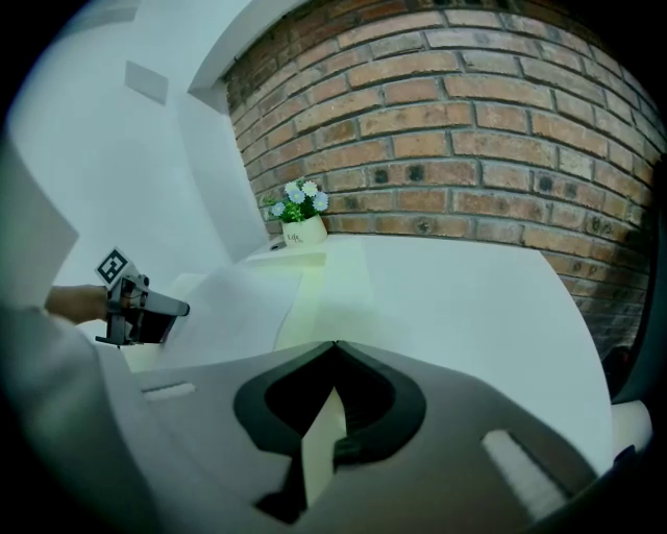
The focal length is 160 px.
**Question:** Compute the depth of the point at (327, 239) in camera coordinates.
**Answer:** In camera coordinates, the point at (327, 239) has a depth of 45.1 centimetres.

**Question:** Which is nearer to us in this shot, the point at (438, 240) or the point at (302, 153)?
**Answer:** Of the point at (438, 240) and the point at (302, 153), nearest the camera position is the point at (438, 240).

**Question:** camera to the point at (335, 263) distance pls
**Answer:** The point at (335, 263) appears at a camera distance of 21.9 centimetres.

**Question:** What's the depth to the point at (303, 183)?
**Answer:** The point at (303, 183) sits 42.2 centimetres from the camera.

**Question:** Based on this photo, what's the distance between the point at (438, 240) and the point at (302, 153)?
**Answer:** The distance from the point at (438, 240) to the point at (302, 153) is 41.8 centimetres.

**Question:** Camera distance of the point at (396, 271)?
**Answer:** In camera coordinates, the point at (396, 271) has a depth of 26.9 centimetres.

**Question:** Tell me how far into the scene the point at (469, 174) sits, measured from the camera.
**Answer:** Along the camera's viewing axis, the point at (469, 174) is 22.8 centimetres out.

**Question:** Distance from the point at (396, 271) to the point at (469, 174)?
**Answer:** Between the point at (469, 174) and the point at (396, 271), the distance is 24.8 centimetres.

